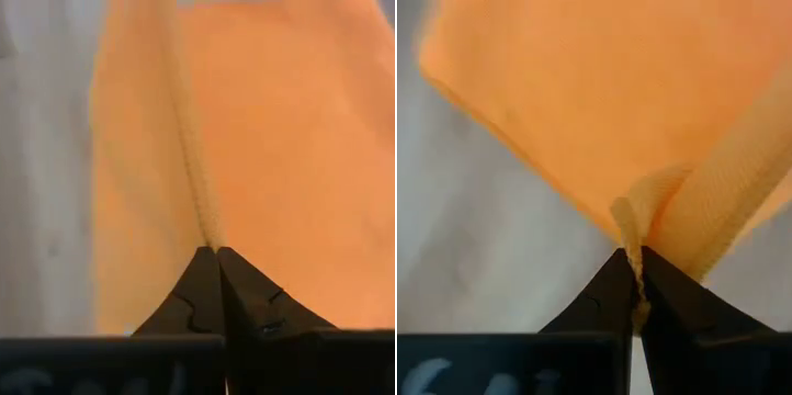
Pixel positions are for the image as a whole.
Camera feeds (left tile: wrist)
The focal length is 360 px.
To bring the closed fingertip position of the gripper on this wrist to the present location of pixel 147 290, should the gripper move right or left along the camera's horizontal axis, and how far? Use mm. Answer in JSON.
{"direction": "left", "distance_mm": 36}

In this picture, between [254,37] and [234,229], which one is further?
[254,37]

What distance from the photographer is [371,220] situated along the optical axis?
243 mm

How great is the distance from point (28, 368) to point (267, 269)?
0.207 m

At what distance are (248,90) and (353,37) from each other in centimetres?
9.6

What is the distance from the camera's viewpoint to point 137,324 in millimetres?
220

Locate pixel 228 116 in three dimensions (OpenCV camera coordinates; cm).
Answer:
(2.2, -5.7, 25.3)

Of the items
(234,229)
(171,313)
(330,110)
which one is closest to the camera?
(171,313)

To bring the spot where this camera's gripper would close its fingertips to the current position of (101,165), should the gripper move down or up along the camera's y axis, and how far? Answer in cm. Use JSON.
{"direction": "up", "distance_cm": 4.2}

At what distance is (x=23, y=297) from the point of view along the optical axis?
0.226 meters

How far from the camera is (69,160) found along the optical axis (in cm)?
25.0

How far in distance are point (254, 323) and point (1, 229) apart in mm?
223

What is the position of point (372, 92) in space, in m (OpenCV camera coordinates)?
(0.128, -0.077, 0.268)

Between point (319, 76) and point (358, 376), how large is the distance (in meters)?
0.264

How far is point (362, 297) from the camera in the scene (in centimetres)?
22.9

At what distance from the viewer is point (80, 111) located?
0.260 meters

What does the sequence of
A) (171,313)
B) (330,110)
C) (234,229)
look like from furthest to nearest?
(330,110) > (234,229) > (171,313)

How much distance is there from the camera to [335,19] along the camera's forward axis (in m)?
0.282

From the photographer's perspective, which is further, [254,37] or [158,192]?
[254,37]

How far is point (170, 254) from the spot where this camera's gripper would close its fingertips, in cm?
12.1

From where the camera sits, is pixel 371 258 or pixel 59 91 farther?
pixel 59 91

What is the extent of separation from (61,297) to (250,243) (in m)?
0.128

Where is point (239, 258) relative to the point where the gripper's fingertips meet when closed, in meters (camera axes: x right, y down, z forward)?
(0.007, -0.003, -0.013)

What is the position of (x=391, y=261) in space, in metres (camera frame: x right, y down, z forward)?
(0.126, 0.042, 0.237)

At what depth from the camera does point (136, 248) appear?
0.231 metres

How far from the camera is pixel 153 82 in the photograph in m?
0.253

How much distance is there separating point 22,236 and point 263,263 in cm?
16.2
